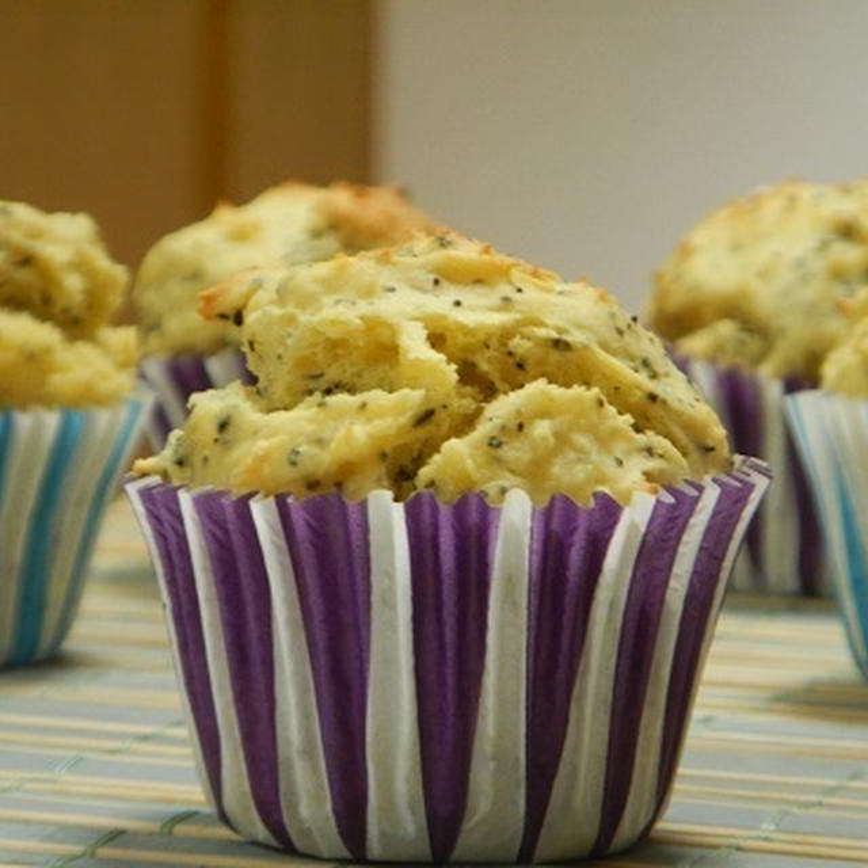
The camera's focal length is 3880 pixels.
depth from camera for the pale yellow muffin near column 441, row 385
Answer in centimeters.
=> 41.1 cm
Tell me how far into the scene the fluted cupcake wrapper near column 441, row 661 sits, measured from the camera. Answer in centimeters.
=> 40.0 cm
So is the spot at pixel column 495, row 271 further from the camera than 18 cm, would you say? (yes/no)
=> Yes
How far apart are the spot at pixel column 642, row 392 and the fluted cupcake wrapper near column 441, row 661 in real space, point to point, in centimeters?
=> 4.0 cm
